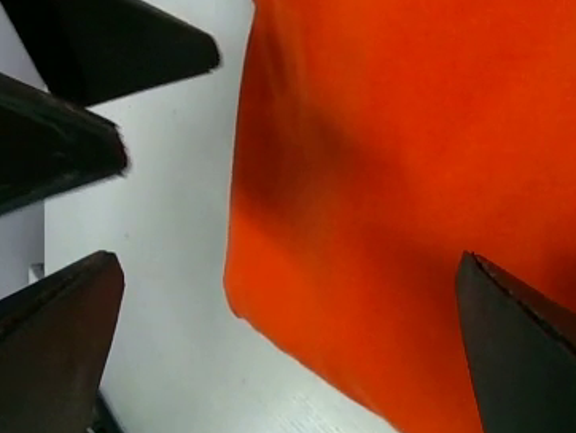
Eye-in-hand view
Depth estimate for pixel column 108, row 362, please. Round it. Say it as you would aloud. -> Twenty-five inches
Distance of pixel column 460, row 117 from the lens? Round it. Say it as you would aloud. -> Eight inches
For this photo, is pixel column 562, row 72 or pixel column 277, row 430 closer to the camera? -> Pixel column 562, row 72
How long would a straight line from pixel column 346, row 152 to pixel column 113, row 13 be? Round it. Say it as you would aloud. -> Four inches
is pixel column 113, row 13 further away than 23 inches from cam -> No
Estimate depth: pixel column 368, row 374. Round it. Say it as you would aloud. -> Ten inches
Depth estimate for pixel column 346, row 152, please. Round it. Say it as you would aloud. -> Ten inches
